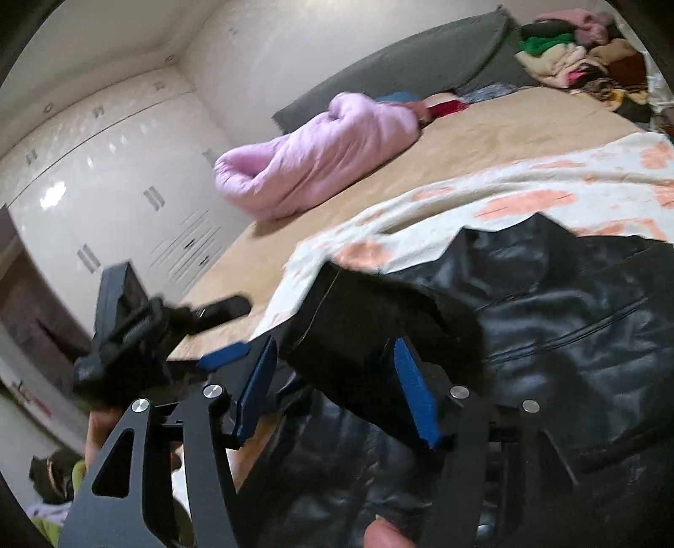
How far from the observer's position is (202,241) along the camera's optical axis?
2156 mm

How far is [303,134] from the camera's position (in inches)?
34.80

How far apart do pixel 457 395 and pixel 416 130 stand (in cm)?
125.4

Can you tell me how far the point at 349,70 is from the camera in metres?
1.479

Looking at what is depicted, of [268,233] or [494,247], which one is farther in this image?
[268,233]

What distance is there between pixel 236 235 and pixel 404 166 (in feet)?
6.744

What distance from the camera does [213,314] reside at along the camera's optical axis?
16.2 centimetres

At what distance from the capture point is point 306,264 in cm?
56.9

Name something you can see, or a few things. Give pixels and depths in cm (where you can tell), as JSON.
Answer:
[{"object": "pink quilt roll", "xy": [320, 156], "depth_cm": 86.7}, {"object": "jacket", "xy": [569, 321]}, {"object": "grey headboard cushion", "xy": [400, 63], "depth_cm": 130.2}]

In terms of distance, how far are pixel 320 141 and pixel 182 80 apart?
8.874ft

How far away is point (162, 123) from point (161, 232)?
3.856 ft

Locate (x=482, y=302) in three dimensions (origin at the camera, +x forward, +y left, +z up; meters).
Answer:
(0.241, -0.154, -0.025)

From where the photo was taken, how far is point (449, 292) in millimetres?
276

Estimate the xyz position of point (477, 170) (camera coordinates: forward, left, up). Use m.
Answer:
(0.502, -0.331, 0.250)

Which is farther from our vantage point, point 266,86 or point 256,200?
point 266,86

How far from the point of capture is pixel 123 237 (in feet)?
5.076

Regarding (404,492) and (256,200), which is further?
(256,200)

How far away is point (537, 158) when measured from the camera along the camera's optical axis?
40.0 cm
